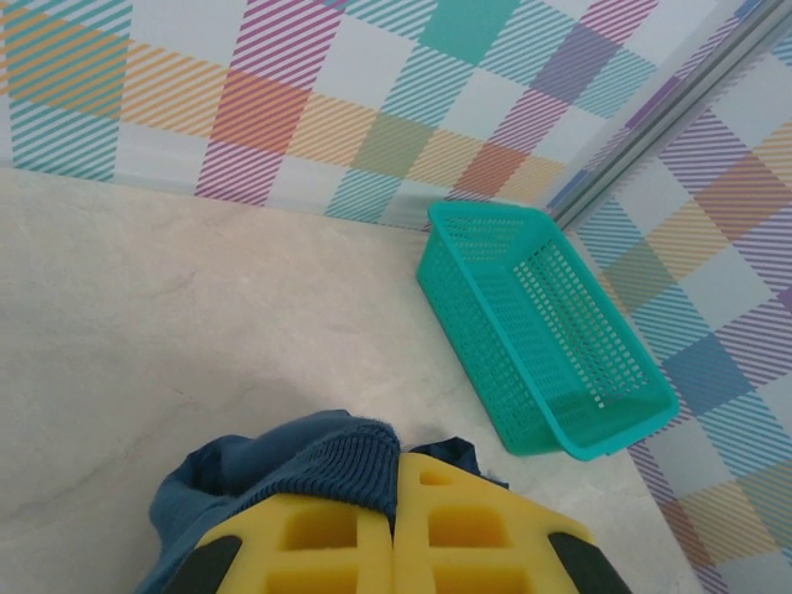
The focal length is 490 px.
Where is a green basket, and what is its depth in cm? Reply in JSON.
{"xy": [559, 370], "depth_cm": 71.2}
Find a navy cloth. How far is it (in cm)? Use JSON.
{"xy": [331, 454], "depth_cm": 8.4}
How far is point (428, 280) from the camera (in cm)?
65.0
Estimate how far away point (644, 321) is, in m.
0.750
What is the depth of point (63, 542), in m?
0.331
